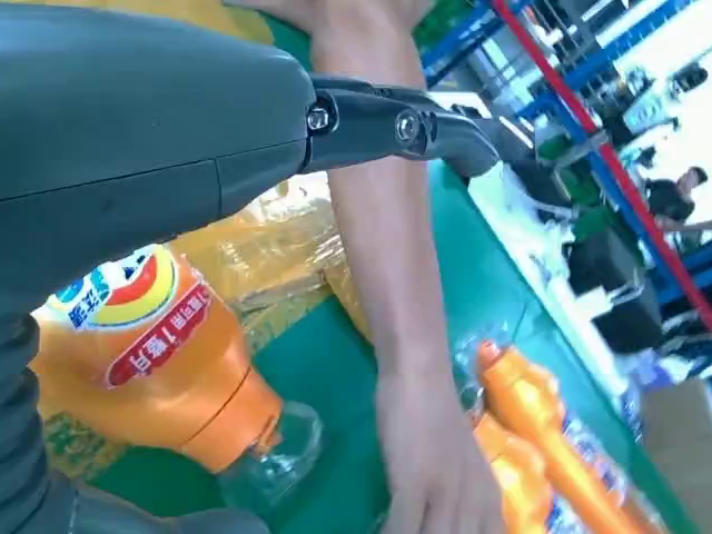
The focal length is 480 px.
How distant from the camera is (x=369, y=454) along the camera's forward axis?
337 millimetres

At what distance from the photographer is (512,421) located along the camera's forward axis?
0.423 metres

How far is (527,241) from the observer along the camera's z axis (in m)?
0.889

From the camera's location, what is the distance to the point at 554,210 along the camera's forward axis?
1060 millimetres

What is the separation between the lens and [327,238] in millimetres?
451

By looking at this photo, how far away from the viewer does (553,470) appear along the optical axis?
1.371 feet

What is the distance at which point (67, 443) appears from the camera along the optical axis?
21.5 cm
